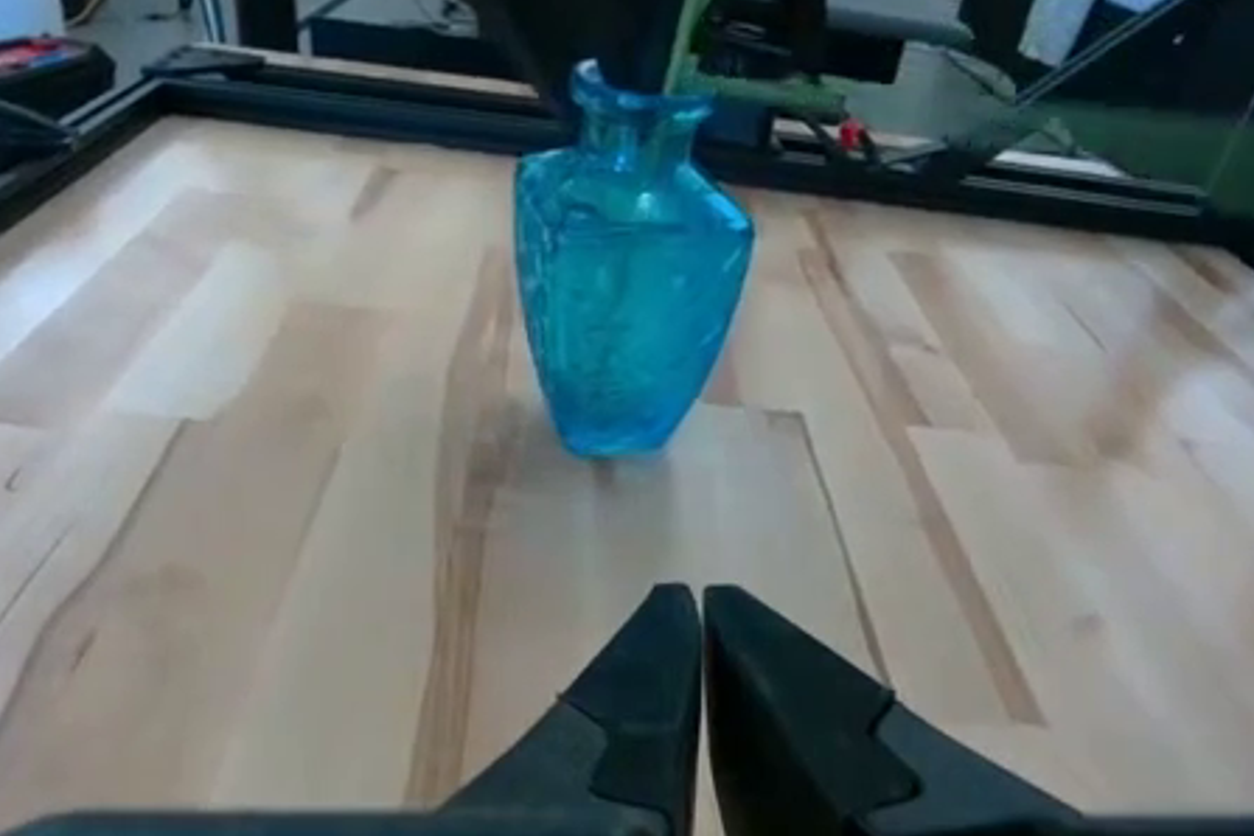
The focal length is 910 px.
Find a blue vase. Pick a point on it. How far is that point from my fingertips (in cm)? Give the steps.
Where the fingertips would meet: at (704, 621), depth ≈ 11.0 cm
Blue vase: at (632, 231), depth ≈ 26.6 cm
Forward = object depth - fingertip depth = 26.6 - 11.0 = 15.6 cm
Right of the fingertips ≈ -0.6 cm
Down from the fingertips ≈ -8.7 cm
Straight-line distance = sqrt(forward^2 + right^2 + down^2) = sqrt(15.6^2 + (-0.6)^2 + (-8.7)^2) = 17.9 cm
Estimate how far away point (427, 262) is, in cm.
44.2
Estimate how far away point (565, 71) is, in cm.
27.7
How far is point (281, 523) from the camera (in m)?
0.280
